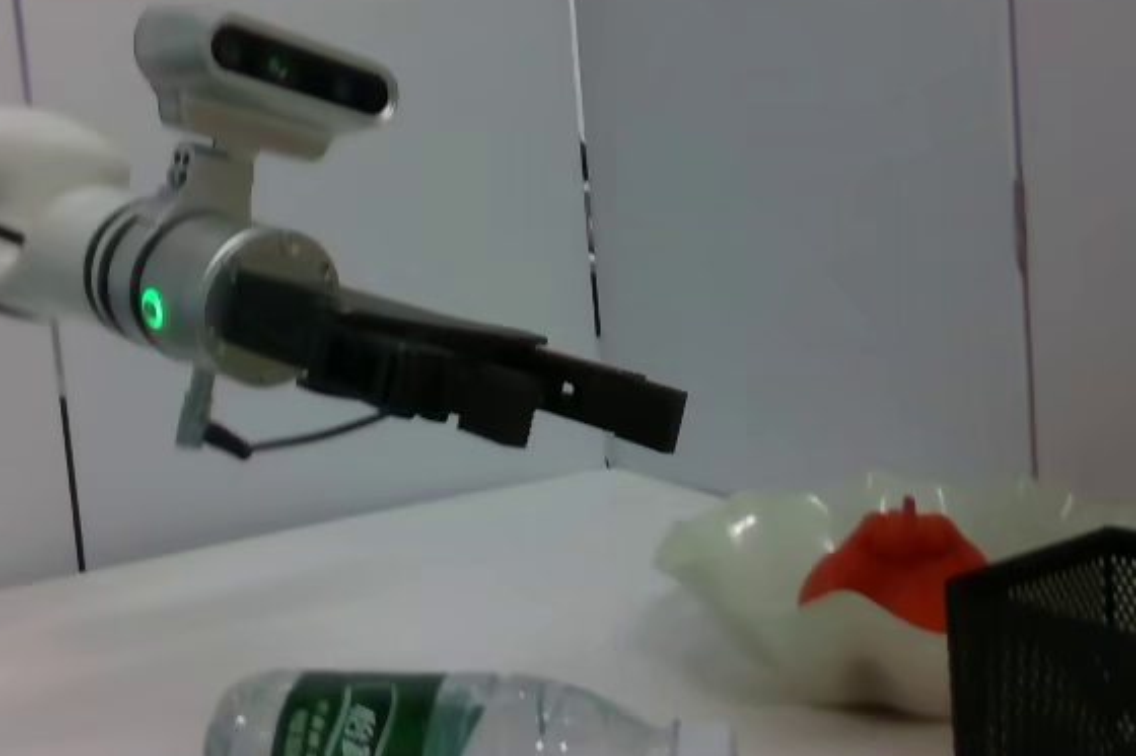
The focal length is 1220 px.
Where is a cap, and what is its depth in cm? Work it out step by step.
Location: (704, 744)
Edge pixels: (676, 750), (735, 750)
Apparent size = 735 - 676 = 59 px
True size ≈ 1.9 cm
Depth = focal length * true size / apparent size = 1220 * 1.9 / 59 = 39.3 cm
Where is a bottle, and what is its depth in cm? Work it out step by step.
Location: (287, 724)
Edge pixels: (211, 725), (715, 725)
Apparent size = 715 - 211 = 504 px
True size ≈ 16.9 cm
Depth = focal length * true size / apparent size = 1220 * 16.9 / 504 = 40.9 cm
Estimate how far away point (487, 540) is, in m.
0.814
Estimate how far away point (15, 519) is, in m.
0.828
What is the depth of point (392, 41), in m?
0.909
